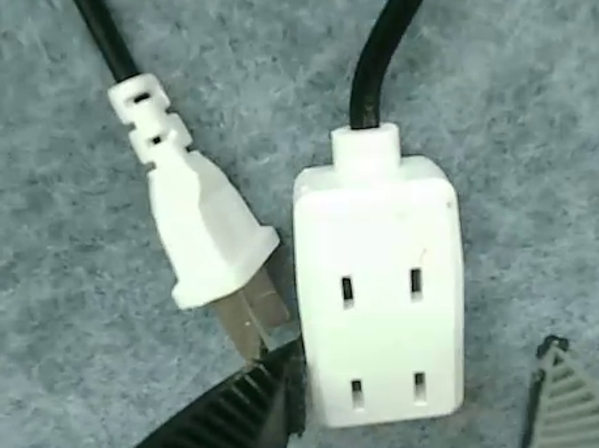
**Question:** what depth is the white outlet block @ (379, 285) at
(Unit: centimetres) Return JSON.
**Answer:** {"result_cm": 10.4}

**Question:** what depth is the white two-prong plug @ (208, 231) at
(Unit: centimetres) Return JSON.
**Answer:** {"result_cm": 9.9}

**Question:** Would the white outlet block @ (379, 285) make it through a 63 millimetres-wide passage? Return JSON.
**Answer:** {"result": true}

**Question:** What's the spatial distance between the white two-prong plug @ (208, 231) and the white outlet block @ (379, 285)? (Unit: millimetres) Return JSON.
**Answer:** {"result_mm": 31}

